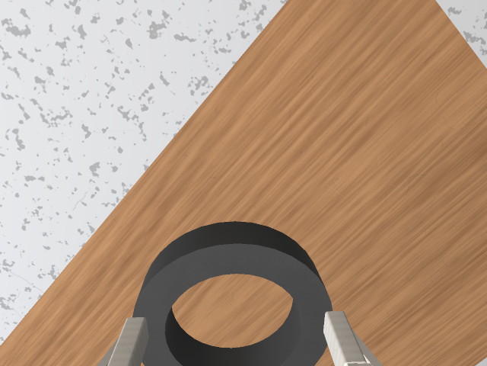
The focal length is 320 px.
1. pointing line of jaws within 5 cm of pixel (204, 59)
no
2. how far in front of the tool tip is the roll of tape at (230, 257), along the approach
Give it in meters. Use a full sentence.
Moving straight along its axis, the tool tip reaches the level of the roll of tape at (230, 257) after 0.046 m.
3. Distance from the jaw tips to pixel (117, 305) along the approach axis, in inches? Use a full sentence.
Projected onto the approach axis, the distance from the fingertips to pixel (117, 305) comes to 2.7 in.
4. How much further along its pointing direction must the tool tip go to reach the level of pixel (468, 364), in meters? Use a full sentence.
In the pointing direction, the distance still to close between the jaws and pixel (468, 364) is 0.074 m.
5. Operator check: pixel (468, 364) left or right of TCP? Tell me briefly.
To reach pixel (468, 364), the hand has to go right.
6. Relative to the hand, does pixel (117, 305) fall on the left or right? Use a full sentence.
To bring the tool in line with pixel (117, 305), nudge it left.
